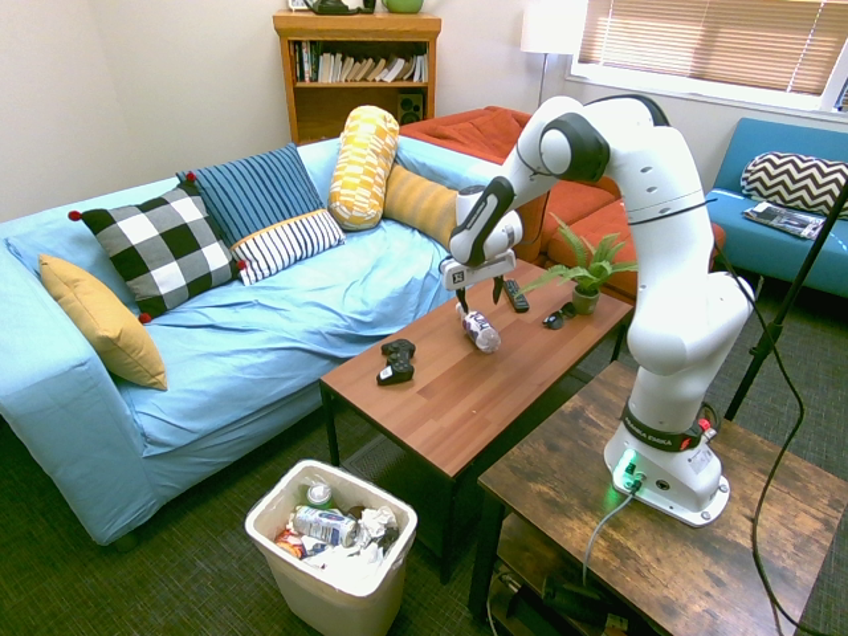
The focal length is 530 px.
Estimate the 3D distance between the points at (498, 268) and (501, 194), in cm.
37.2
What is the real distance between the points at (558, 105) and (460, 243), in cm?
35.3
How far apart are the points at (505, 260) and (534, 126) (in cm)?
47.5
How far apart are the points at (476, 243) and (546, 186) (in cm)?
19.2
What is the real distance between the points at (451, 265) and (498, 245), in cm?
17.9
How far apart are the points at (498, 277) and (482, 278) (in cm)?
5.1
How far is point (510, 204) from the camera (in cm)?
100.8
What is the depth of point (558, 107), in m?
0.876
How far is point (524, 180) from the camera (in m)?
0.978
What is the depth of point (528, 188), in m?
0.984
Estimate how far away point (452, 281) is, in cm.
132.6
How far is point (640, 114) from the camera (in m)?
0.800
